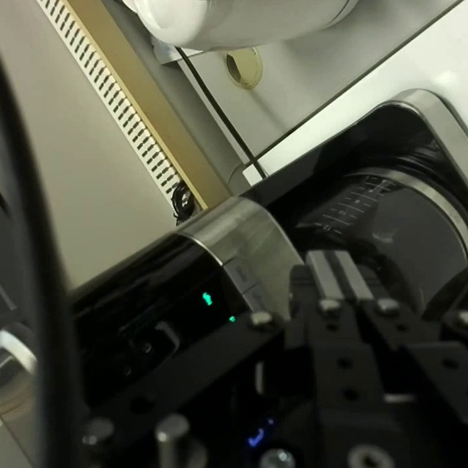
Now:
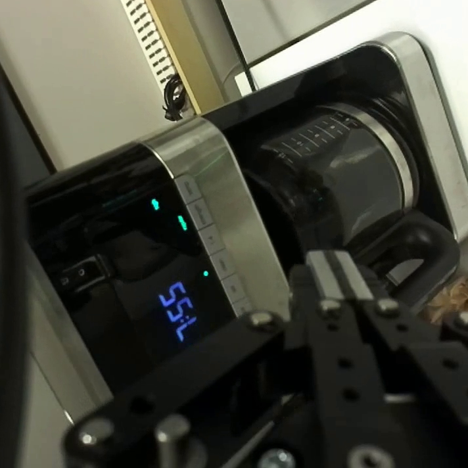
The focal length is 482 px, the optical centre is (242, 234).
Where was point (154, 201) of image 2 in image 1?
[206, 295]
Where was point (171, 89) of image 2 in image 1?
[179, 197]
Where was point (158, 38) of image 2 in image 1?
[159, 150]
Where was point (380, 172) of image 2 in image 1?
[435, 227]
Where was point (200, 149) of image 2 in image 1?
[244, 229]
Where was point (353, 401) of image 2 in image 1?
on the gripper
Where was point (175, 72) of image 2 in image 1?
[180, 180]
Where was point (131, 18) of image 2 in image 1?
[129, 137]
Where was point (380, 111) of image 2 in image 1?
[413, 167]
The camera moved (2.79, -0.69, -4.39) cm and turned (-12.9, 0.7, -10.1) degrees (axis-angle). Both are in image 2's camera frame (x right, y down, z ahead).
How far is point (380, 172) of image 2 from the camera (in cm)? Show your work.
In image 1: (435, 227)
Lens distortion: small
Without the rotation = (435, 227) rotated by (12.9, -0.7, 10.1) degrees = (440, 152)
Parallax in x = 440 - 380 = 60 px
Pixels from centre = 440 - 242 = 198 px
Depth = (focal length × move right - pixels from centre × move ahead) / parallax = (482 × 2.79 - 198 × (-4.39)) / 60 = (1344.78 - (-869.22)) / 60 = 2214 / 60 = 36.9 cm
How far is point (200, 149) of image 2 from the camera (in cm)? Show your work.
In image 1: (244, 229)
Lens distortion: small
Without the rotation = (244, 229) rotated by (12.9, -0.7, 10.1) degrees = (249, 119)
Parallax in x = 249 - 200 = 49 px
Pixels from centre = 249 - 242 = 7 px
Depth = (focal length × move right - pixels from centre × move ahead) / parallax = (482 × 2.79 - 7 × (-4.39)) / 49 = (1344.78 - (-30.73)) / 49 = 1375.51 / 49 = 28.1 cm
